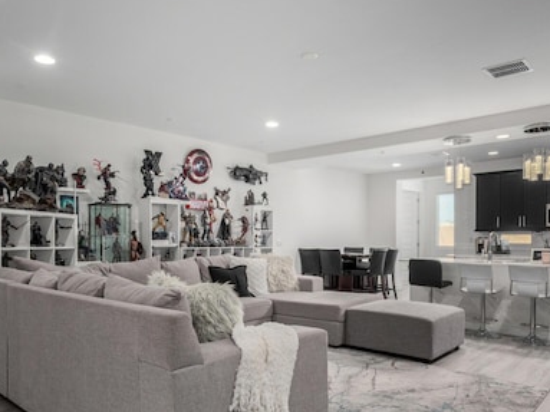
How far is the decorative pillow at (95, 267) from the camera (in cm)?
453.5
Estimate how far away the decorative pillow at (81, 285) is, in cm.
265.3
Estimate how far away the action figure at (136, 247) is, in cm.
584.0
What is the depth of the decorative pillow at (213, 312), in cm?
221.2
